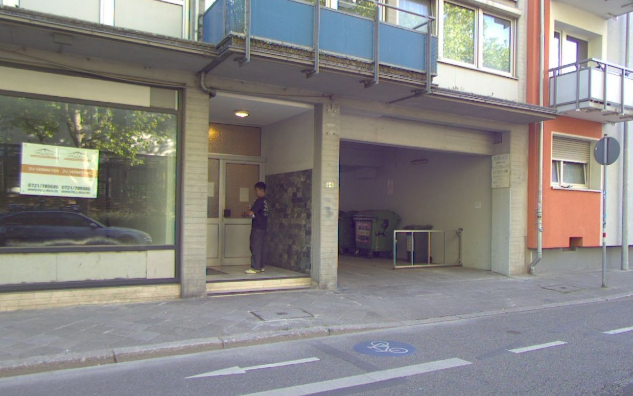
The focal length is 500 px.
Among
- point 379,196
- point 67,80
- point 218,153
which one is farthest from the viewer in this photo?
point 379,196

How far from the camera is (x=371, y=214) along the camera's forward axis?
15.2 metres

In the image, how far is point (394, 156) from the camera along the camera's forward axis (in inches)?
632

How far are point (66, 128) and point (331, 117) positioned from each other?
5489 mm

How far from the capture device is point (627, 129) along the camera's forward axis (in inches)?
566

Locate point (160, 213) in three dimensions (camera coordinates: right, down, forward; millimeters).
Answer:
(-2725, 260, 8770)

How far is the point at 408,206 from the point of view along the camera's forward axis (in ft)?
50.6

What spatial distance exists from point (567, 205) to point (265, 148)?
789 centimetres

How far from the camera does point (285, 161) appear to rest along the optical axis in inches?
415

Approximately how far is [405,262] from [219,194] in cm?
505

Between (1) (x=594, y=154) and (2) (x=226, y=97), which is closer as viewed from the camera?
(2) (x=226, y=97)

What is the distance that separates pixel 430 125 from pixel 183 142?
19.4 feet

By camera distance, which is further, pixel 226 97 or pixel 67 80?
pixel 226 97

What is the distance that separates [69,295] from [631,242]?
14.9 metres

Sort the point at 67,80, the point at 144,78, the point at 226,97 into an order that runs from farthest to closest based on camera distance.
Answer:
the point at 226,97 → the point at 144,78 → the point at 67,80

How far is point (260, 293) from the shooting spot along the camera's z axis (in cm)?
841

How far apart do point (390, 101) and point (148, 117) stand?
4.68 m

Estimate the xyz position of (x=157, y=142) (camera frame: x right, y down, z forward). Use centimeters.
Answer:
(-285, -95, 906)

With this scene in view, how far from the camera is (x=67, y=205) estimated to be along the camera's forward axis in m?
19.9

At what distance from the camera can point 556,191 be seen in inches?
503

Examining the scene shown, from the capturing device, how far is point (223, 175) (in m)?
11.1

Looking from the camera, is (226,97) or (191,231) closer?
(191,231)

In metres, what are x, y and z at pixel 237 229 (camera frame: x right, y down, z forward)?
(-1.77, 0.69, 11.25)
